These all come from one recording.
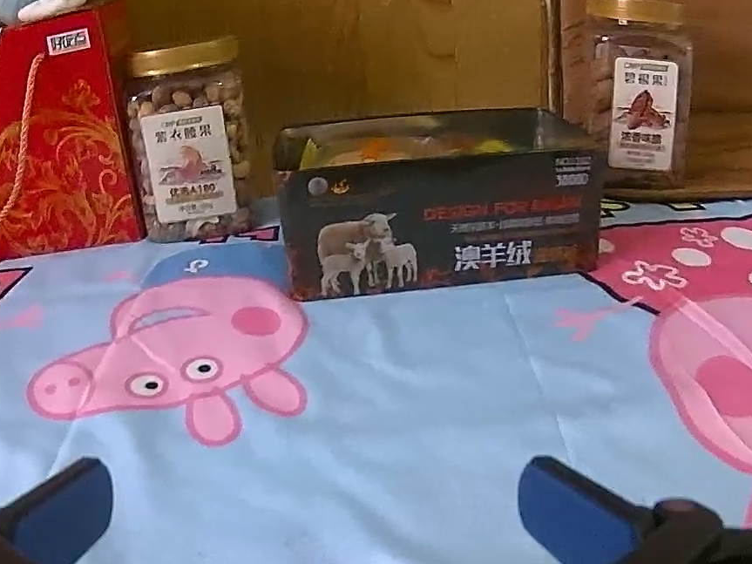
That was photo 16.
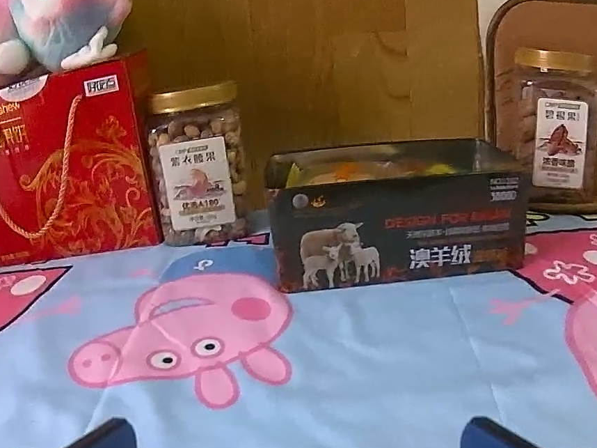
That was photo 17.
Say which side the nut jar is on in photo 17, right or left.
left
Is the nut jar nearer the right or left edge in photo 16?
left
